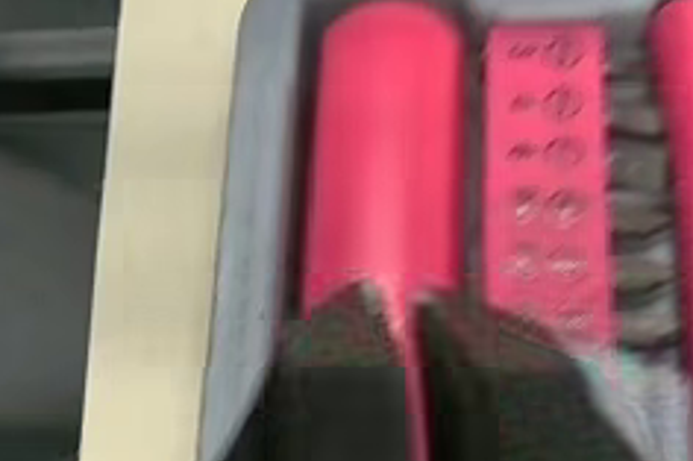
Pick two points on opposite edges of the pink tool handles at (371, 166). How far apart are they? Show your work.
Physical size: about 2.1 cm
Endpoints: (306, 164), (461, 169)
Size in pixels = sqrt((461 - 306)^2 + (169 - 164)^2) = 155 px
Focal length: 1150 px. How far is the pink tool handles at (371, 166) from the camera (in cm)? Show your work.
Depth = focal length * physical size / size in pixels = 1150 * 2.1 / 155 = 15.6 cm
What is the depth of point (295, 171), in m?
0.159
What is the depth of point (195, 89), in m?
0.180
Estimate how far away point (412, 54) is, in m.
0.156
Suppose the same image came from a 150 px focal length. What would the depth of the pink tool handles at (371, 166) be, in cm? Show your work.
Depth = focal length * physical size / size in pixels = 150 * 2.1 / 155 = 2.0 cm
